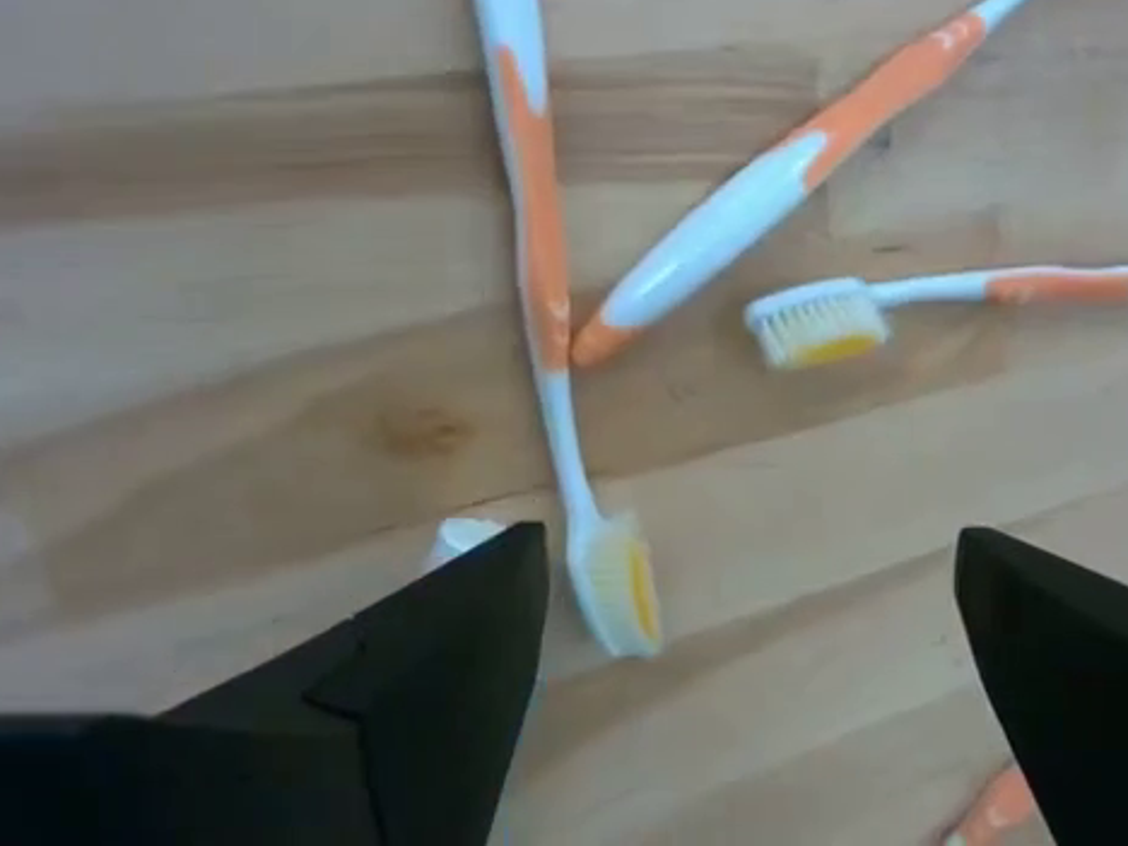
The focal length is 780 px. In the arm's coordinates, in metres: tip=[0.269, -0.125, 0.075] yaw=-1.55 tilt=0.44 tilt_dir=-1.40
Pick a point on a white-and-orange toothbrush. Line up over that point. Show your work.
White-and-orange toothbrush: at (606, 545)
Where the gripper would land: (597, 425)
Gap right in the picture ~ -0.001 m
Gap up in the picture ~ -0.024 m
Picture right, in the arm's axes = (cos(yaw), sin(yaw)) = (cos(-1.55), sin(-1.55)) = (0.021, -1.000)
Picture up, in the arm's axes = (-sin(yaw), cos(yaw)) = (1.000, 0.021)
Move = gap right * picture right + gap up * picture up = -0.001 * (0.021, -1.000) + (-0.024) * (1.000, 0.021) = (-0.024, 0.000) m
New position = tip + move = (0.269, -0.125) + (-0.024, 0.000) = (0.245, -0.125) m
Distance to move = sqrt((-0.024)**2 + 0.000**2) = 0.024 m
Lined up before moving (within 0.02 m)? 0.024 >= 0.02, so no
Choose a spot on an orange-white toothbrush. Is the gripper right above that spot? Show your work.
Orange-white toothbrush: at (765, 191)
Where the gripper would land: (597, 425)
Gap right in the picture ~ 0.038 m
Gap up in the picture ~ 0.049 m
Picture right, in the arm's axes = (cos(yaw), sin(yaw)) = (cos(-1.55), sin(-1.55)) = (0.021, -1.000)
Picture up, in the arm's axes = (-sin(yaw), cos(yaw)) = (1.000, 0.021)
Move = gap right * picture right + gap up * picture up = 0.038 * (0.021, -1.000) + 0.049 * (1.000, 0.021) = (0.050, -0.037) m
New position = tip + move = (0.269, -0.125) + (0.050, -0.037) = (0.319, -0.162) m
Distance to move = sqrt(0.050**2 + (-0.037)**2) = 0.062 m
Lined up (within 0.02 m)? 0.062 >= 0.02, so no
